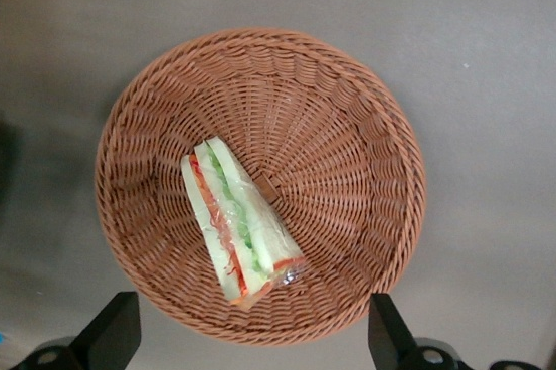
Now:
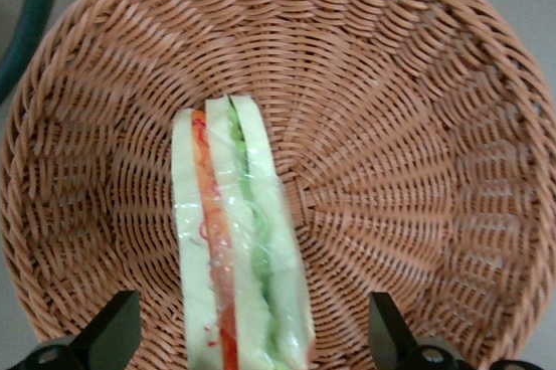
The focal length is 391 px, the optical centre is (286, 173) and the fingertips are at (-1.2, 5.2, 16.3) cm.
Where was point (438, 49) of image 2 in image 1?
[351, 98]
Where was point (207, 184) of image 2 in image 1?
[208, 197]
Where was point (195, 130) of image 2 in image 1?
[193, 167]
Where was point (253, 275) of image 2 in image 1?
[239, 237]
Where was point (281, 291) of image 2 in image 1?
[255, 240]
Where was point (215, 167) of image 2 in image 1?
[209, 186]
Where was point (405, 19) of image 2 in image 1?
[329, 81]
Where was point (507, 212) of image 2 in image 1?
[394, 195]
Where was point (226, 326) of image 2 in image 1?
[235, 265]
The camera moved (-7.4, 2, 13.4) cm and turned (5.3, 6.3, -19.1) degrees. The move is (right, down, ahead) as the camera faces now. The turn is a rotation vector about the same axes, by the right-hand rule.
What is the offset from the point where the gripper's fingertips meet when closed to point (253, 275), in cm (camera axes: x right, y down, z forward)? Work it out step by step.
Same point in image 1: (239, 237)
Lens distortion: small
Corrected for the turn = (239, 237) rotated by (-5.3, -6.3, 19.1) degrees = (169, 249)
Parallax in x = 169 - 253 = -84 px
Pixels from centre = 169 - 286 = -117 px
Depth = (focal length × move right - pixels from centre × move ahead) / parallax = (391 × (-7.4) - (-117) × 13.4) / (-84) = (-2893.4 - (-1567.8)) / (-84) = -1325.6 / (-84) = 15.8 cm
Right of the camera = (x - centre x) × depth / focal length = (253 - 286) × 15.8 / 391 = -1.3 cm
Down from the camera = (y - centre y) × depth / focal length = (275 - 173) × 15.8 / 391 = 4.1 cm
From the fingertips = (right, down, depth) - fingertips = (-1.3, 4.1, 15.8) - (-1.2, 5.2, 16.3) = (-0.1, -1.1, -0.5) cm
Is that point where the fingertips would close? maybe
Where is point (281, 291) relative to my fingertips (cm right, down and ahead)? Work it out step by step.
Same point in image 1: (255, 240)
Lens distortion: small
Corrected for the turn = (255, 240) rotated by (-5.3, -6.3, 19.1) degrees = (184, 257)
Parallax in x = 184 - 281 = -97 px
Pixels from centre = 184 - 286 = -102 px
Depth = (focal length × move right - pixels from centre × move ahead) / parallax = (391 × (-7.4) - (-102) × 13.4) / (-97) = (-2893.4 - (-1366.8)) / (-97) = -1526.6 / (-97) = 15.7 cm
Right of the camera = (x - centre x) × depth / focal length = (281 - 286) × 15.7 / 391 = -0.2 cm
Down from the camera = (y - centre y) × depth / focal length = (291 - 173) × 15.7 / 391 = 4.7 cm
From the fingertips = (right, down, depth) - fingertips = (-0.2, 4.7, 15.7) - (-1.2, 5.2, 16.3) = (1.0, -0.5, -0.6) cm
Is that point where the fingertips would close? yes
